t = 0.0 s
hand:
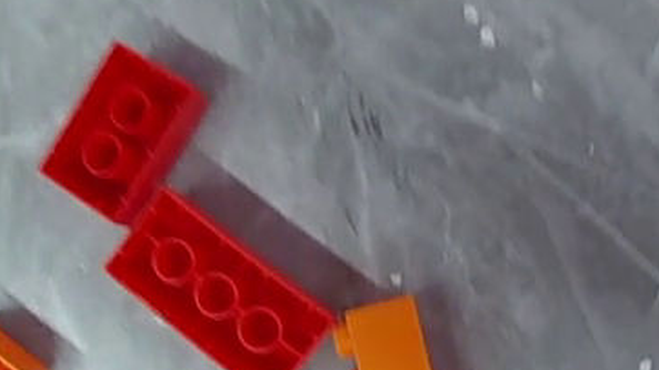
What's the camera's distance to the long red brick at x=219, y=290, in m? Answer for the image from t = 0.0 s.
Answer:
0.216 metres
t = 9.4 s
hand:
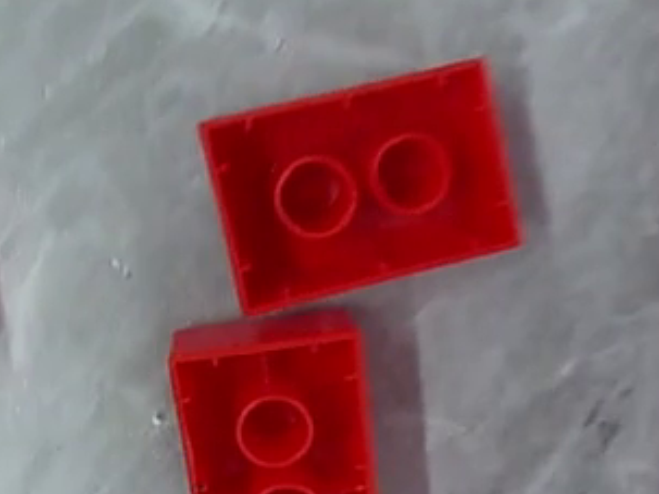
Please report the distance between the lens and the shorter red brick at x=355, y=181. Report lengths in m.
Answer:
0.150 metres
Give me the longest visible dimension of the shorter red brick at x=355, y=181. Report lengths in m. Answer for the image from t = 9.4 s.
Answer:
0.047 metres
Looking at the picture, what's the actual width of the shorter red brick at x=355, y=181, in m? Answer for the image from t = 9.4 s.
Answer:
0.031 metres
